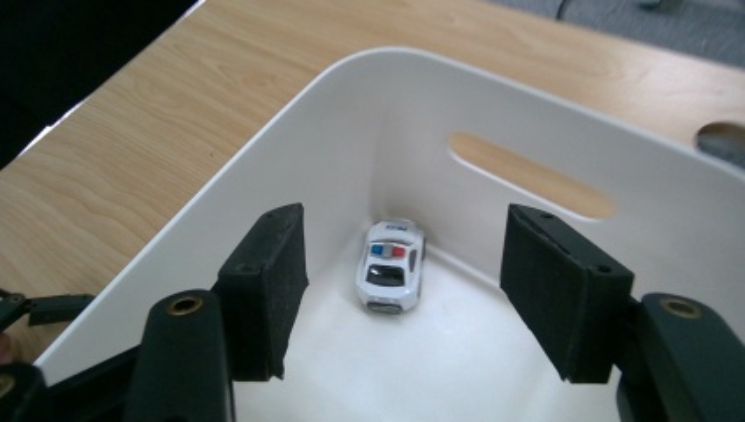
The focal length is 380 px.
Q: Does the small white toy police car fit in 7 cm of space side to side? (yes/no)
A: yes
Q: what length is the small white toy police car
A: 6.2 cm
Q: What's the distance to the small white toy police car from the camera position?
A: 24.7 cm
